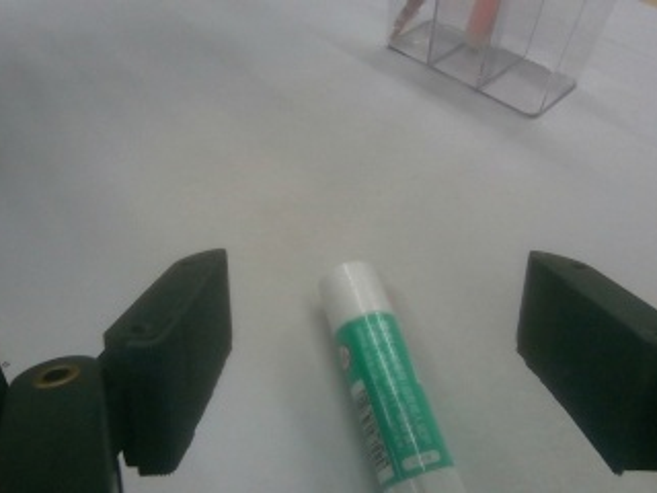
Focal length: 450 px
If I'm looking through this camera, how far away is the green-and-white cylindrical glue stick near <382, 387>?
Around 15.0 centimeters
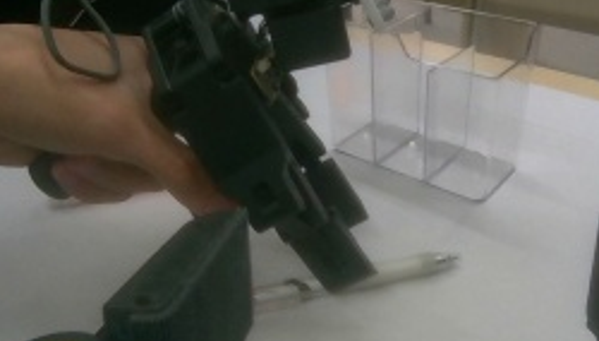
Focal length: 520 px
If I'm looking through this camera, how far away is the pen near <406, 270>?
Around 27.3 centimeters
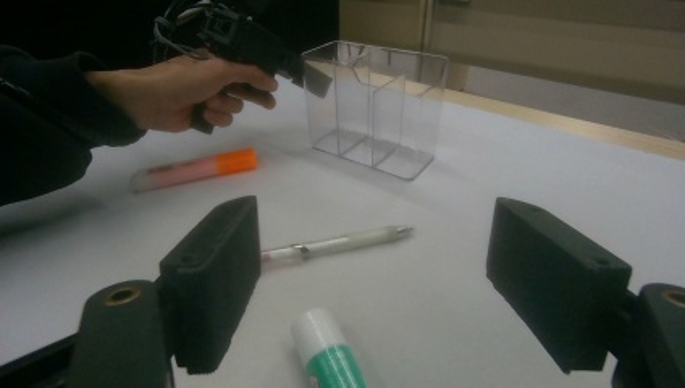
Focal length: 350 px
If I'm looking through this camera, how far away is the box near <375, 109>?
Around 31.1 centimeters
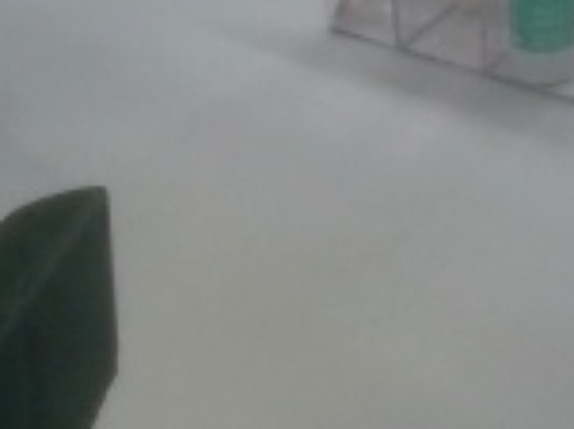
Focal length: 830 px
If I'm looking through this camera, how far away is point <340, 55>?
Around 35.1 centimeters
